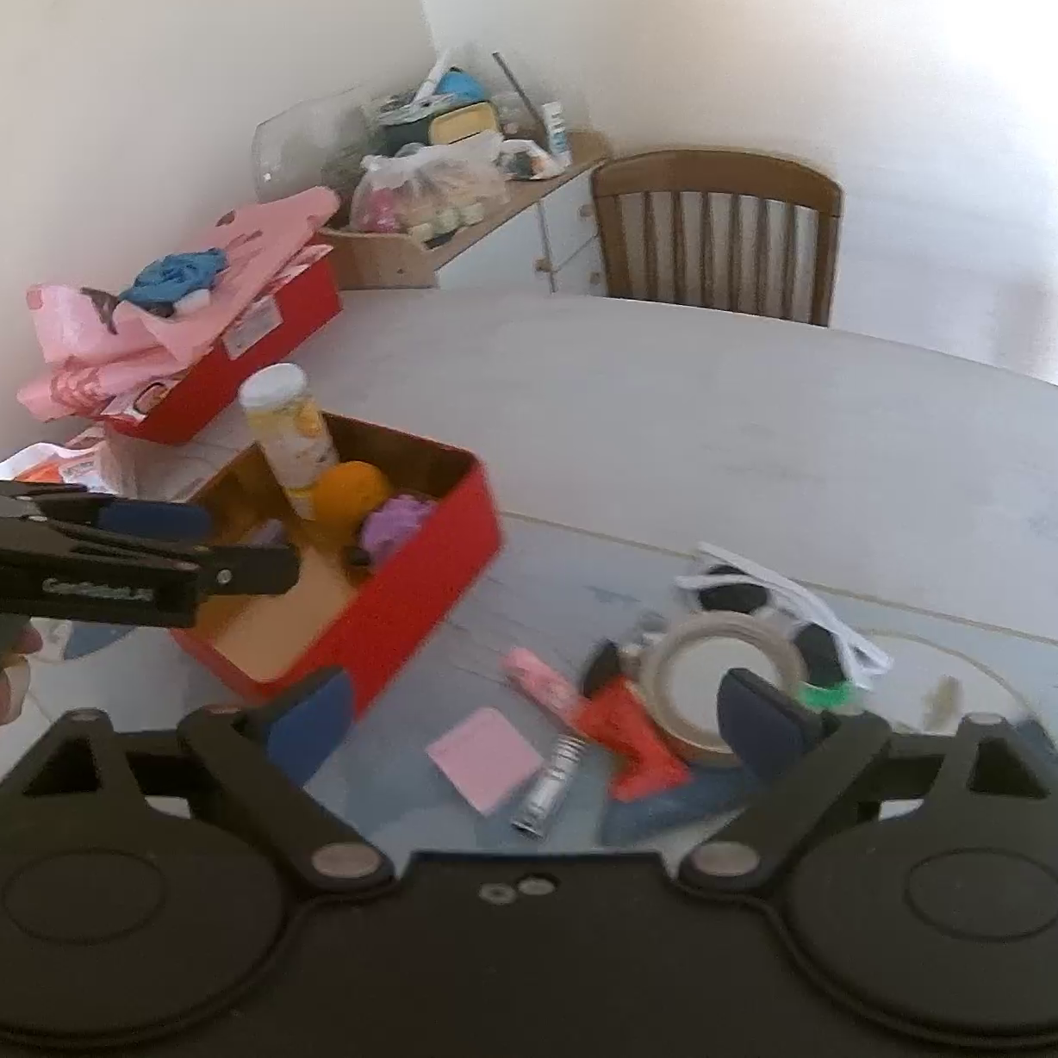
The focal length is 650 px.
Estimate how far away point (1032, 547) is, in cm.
32.0
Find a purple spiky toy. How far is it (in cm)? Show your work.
Position in the image: (397, 520)
Edges: (363, 553), (417, 499)
Apparent size = sqrt((417 - 363)^2 + (553 - 499)^2) = 76 px
Physical size: about 4.3 cm
Distance from the camera = focal length * physical size / apparent size = 650 * 4.3 / 76 = 36.8 cm
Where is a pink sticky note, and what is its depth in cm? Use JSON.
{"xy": [485, 757], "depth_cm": 29.2}
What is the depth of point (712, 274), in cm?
110.0
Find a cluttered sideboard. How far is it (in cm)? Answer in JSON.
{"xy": [466, 197], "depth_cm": 78.1}
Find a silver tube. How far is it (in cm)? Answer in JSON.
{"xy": [552, 783], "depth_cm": 27.6}
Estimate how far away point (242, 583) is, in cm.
21.3
